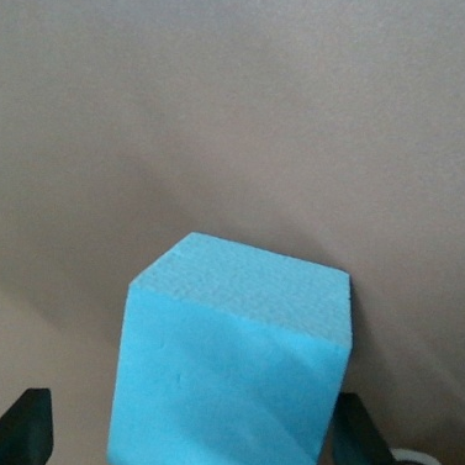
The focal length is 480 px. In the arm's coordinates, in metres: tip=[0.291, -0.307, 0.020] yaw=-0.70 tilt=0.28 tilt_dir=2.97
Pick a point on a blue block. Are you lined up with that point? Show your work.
Blue block: at (230, 375)
Where the gripper would land: (193, 416)
Error right in the image ≈ 0.020 m
Error up in the image ≈ 0.034 m
Image right, in the arm's axes = (cos(yaw), sin(yaw)) = (cos(-0.70), sin(-0.70)) = (0.765, -0.644)
Image up, in the arm's axes = (-sin(yaw), cos(yaw)) = (0.644, 0.765)
Move = error right · image right + error up · image up = 0.020 · (0.765, -0.644) + 0.034 · (0.644, 0.765) = (0.037, 0.013) m
Target = tip + move = (0.291, -0.307) + (0.037, 0.013) = (0.328, -0.294) m
Distance to move = √(0.037² + 0.013²) = 0.039 m
Lined up (within 0.02 m)? 0.039 ≥ 0.02, so no
